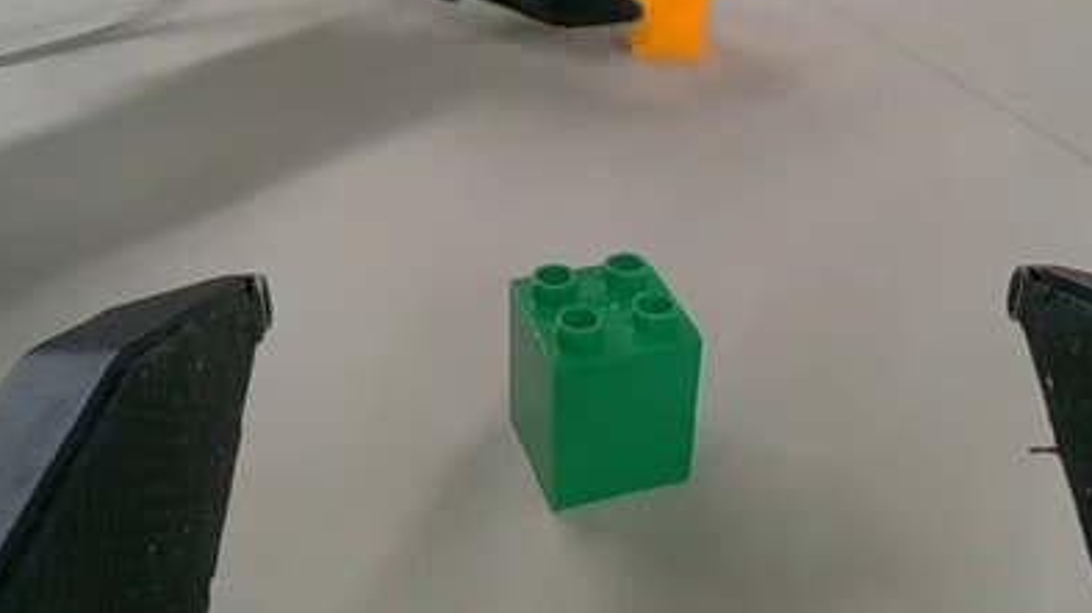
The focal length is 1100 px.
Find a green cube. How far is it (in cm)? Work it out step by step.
Position in the image: (605, 348)
Edge pixels: (590, 266), (623, 491)
Span in the image = sqrt((623 - 590)^2 + (491 - 266)^2) = 227 px
True span ≈ 4.8 cm
Distance = focal length * true span / span in the image = 1100 * 4.8 / 227 = 23.3 cm
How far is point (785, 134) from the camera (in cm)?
38.3
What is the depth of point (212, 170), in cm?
34.5
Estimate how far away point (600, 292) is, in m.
0.231
